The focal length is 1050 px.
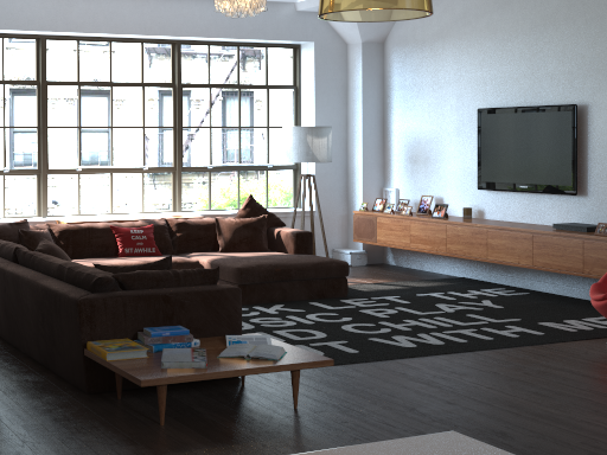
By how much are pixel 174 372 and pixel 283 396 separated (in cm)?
90

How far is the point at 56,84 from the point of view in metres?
10.9

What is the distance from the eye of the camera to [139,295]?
238 inches

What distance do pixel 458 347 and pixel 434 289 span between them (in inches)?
111

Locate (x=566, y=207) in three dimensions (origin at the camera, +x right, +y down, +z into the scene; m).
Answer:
(2.37, -0.19, 9.91)

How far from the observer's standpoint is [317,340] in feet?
24.9

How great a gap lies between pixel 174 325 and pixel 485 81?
5.65 m

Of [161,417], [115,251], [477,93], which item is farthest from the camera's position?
[477,93]

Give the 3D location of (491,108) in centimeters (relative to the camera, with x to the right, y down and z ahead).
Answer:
(184, -118, 1057)

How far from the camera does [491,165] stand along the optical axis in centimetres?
1062

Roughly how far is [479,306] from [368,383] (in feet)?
10.3

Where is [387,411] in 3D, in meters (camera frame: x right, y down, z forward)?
(0.43, 0.97, 5.70)

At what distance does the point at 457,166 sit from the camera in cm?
1119

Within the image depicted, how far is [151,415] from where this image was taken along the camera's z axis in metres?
5.51

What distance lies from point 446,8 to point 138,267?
19.3ft

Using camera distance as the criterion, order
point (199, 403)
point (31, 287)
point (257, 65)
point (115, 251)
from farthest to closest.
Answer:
point (257, 65)
point (115, 251)
point (31, 287)
point (199, 403)

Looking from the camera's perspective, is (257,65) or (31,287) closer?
(31,287)

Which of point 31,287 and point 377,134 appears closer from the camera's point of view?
point 31,287

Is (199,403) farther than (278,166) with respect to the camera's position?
No

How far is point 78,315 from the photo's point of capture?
19.2 ft

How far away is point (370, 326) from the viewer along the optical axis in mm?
8201

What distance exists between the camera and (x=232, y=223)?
10336mm

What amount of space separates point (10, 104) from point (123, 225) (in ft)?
6.32
